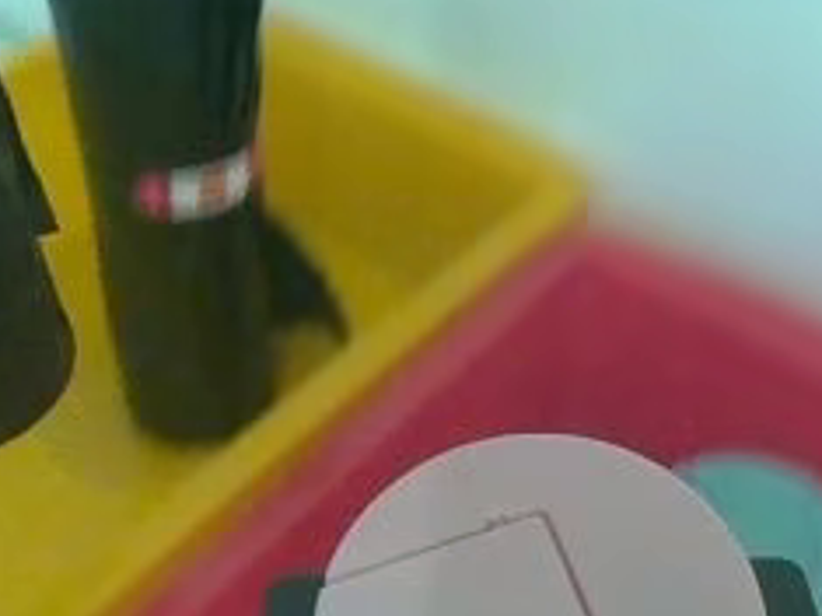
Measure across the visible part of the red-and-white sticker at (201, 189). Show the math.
Actual size ~ 2.9 cm
Endpoints: (139, 204), (255, 178)
Size in pixels = sqrt((255 - 139)**2 + (204 - 178)**2) = 119 px
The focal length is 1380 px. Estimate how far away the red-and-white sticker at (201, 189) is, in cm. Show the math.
Depth = focal length * actual size / size in pixels = 1380 * 2.9 / 119 = 33.6 cm
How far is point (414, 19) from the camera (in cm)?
39.7
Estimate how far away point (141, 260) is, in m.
0.345
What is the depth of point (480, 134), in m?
0.390
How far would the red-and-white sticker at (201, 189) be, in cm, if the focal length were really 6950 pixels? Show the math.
Depth = focal length * actual size / size in pixels = 6950 * 2.9 / 119 = 169.4 cm
